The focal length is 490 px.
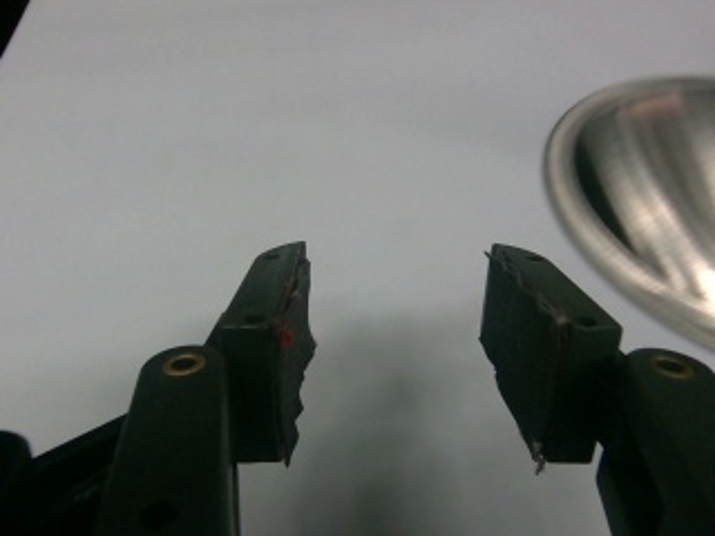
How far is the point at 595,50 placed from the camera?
0.767 ft

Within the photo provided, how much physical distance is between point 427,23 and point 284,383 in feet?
0.77

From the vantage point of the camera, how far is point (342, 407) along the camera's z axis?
126 mm

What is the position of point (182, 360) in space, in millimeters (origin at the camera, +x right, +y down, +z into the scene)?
(-25, 13, 70)

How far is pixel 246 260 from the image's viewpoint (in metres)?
0.16

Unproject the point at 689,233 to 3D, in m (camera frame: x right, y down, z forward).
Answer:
(0.108, -0.011, 0.158)

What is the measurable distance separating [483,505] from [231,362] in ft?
0.24

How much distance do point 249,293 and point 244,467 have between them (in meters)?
0.06

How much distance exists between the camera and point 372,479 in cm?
11.5

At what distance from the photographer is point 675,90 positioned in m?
0.20

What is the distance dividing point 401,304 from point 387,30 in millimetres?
170

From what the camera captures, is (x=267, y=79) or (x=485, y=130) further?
(x=267, y=79)

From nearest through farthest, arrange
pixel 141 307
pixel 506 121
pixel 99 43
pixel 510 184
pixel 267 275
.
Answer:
1. pixel 267 275
2. pixel 141 307
3. pixel 510 184
4. pixel 506 121
5. pixel 99 43

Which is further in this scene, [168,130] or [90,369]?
[168,130]

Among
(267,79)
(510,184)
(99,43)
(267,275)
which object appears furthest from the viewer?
(99,43)

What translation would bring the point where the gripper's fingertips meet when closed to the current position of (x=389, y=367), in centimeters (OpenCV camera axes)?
(0.0, 2.5, 2.1)

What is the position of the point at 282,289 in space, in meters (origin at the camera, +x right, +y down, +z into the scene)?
(-0.013, 0.004, 0.082)

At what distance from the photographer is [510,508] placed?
4.35 inches

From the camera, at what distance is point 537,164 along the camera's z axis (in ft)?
0.60

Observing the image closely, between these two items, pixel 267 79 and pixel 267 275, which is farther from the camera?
pixel 267 79

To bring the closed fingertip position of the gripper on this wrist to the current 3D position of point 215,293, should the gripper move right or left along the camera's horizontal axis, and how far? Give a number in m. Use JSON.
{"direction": "left", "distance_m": 0.053}

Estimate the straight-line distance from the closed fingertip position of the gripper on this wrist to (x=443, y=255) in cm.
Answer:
5.0

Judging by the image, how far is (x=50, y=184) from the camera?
0.18 metres

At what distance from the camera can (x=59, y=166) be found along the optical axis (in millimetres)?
188

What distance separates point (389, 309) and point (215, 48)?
177mm

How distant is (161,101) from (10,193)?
7.2 cm

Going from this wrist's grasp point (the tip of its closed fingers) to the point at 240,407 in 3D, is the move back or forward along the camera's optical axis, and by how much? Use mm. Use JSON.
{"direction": "back", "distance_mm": 37}
